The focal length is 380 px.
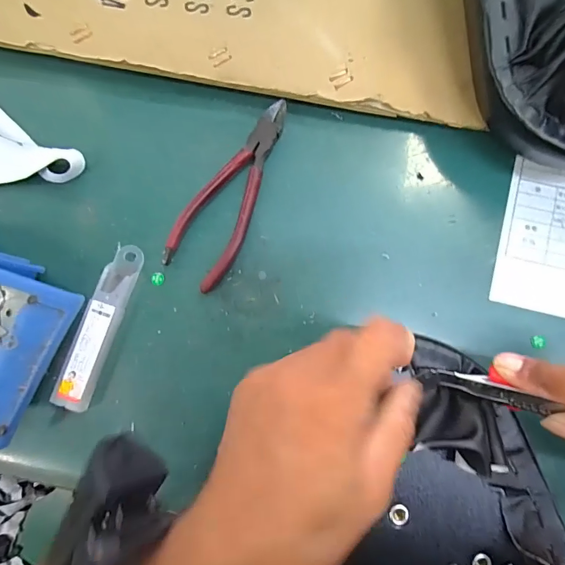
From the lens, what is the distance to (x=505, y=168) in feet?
0.961

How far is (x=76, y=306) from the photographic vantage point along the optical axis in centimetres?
27.7

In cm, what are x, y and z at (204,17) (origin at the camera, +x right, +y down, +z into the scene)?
(-6.3, -21.2, 30.6)

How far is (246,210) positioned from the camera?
0.294m

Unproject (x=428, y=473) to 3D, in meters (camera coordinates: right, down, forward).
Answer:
(0.086, 0.113, 0.226)

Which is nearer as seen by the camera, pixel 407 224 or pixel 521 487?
pixel 521 487

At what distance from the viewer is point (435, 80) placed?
0.952ft

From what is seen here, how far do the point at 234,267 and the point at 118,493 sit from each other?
0.550 feet

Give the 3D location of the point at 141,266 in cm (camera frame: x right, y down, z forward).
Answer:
(-11.0, -1.2, 30.0)

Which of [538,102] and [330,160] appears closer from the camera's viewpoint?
[538,102]

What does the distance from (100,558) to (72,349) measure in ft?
0.533

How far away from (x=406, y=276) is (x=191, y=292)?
0.164 metres

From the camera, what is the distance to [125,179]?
314mm

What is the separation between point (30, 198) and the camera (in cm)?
31.0

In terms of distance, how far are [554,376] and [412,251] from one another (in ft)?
0.437

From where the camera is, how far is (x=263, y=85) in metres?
0.296

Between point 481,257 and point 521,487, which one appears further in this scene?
point 481,257

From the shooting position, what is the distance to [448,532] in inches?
8.79

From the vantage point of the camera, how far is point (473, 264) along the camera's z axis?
0.286 meters

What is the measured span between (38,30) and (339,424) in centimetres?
37.6

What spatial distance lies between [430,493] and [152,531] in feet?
0.508
